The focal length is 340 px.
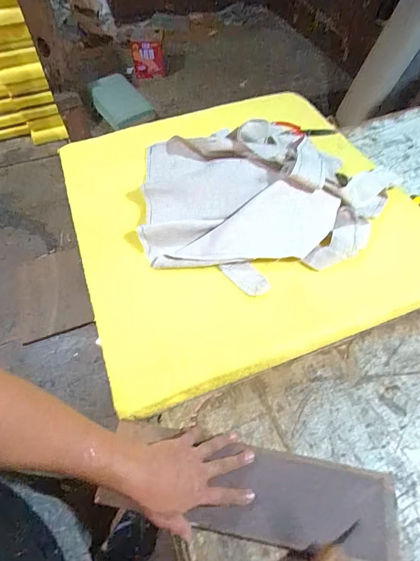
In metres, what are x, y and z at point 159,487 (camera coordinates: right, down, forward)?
(-0.060, 0.247, 0.400)

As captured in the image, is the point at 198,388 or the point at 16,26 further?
the point at 16,26

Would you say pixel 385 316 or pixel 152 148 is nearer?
pixel 385 316

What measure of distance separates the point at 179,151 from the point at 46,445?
69.3 centimetres

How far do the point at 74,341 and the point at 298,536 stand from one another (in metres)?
1.142

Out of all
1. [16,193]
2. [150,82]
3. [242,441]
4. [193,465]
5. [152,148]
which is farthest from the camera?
[150,82]

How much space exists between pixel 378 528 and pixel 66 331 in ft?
4.103

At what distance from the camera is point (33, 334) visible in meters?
1.379

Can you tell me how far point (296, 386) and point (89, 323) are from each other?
104.5cm

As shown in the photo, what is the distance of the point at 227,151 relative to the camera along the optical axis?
770 mm

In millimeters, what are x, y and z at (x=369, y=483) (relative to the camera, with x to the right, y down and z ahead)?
(226, 287, 474)

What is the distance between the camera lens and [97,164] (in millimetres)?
890

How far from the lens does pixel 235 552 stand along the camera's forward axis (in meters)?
0.449

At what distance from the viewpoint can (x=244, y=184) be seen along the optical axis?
2.253 ft

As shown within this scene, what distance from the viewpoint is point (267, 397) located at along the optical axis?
22.25 inches

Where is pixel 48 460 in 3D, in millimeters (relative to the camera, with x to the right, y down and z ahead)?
(-165, 184, 344)

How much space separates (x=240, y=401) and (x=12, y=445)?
34.1 cm

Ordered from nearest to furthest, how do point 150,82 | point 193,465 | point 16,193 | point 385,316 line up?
point 193,465 → point 385,316 → point 16,193 → point 150,82

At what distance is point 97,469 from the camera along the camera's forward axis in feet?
1.209

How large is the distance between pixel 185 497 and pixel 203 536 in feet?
0.331

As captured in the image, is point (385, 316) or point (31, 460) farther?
point (385, 316)

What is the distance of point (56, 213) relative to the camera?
174.6cm

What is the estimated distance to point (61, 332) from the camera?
54.52 inches
